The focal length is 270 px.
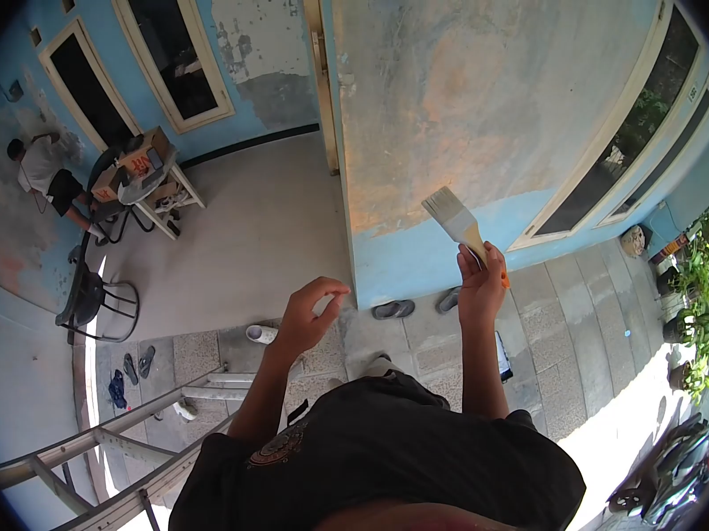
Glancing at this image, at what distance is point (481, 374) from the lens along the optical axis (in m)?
0.399

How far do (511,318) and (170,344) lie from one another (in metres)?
2.318

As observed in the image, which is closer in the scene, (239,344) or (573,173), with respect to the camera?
(573,173)

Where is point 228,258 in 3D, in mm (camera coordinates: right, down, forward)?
(-900, -45, 1803)

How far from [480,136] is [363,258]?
0.617 m

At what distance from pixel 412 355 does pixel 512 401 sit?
0.762 metres

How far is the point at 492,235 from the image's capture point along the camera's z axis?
3.474 ft

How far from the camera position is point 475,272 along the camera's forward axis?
0.440 metres

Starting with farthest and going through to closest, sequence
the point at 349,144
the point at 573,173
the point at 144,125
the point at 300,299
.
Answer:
the point at 144,125, the point at 573,173, the point at 349,144, the point at 300,299

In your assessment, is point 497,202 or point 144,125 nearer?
point 497,202

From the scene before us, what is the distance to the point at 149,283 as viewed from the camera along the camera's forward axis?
1634 mm

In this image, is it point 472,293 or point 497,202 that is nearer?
point 472,293

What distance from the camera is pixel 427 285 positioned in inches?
58.70

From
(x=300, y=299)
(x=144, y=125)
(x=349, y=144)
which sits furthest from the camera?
(x=144, y=125)

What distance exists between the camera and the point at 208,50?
51.96 inches

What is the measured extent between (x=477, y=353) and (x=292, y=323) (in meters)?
0.304

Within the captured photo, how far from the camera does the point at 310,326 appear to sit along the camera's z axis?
0.399 metres

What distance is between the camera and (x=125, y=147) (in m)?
1.320

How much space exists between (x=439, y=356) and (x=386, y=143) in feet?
4.436

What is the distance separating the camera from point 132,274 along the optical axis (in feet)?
5.472

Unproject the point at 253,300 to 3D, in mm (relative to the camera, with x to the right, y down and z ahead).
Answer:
(-666, 235, 1710)

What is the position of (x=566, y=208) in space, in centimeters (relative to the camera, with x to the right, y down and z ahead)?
(152.8, -40.7, 150.1)

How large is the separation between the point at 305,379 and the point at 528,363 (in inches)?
56.24
